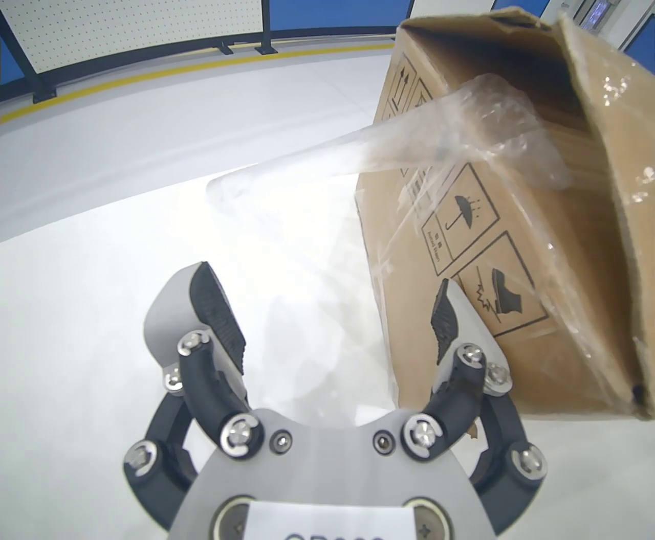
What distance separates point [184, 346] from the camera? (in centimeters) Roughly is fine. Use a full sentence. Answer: Relative to the camera, point [184, 346] sits at a depth of 8 centimeters.
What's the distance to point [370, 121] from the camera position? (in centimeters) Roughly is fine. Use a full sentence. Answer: Measured from the camera, point [370, 121] is 153 centimeters away.
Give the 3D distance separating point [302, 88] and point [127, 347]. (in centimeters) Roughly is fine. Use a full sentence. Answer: Point [127, 347] lies at a distance from point [302, 88] of about 192 centimeters.
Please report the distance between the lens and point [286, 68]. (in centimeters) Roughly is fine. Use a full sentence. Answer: In this image, the depth of point [286, 68] is roughly 171 centimeters.
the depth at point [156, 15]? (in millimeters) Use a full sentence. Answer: The estimated depth of point [156, 15] from the camera is 1308 millimeters.
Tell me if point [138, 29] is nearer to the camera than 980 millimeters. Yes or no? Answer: no
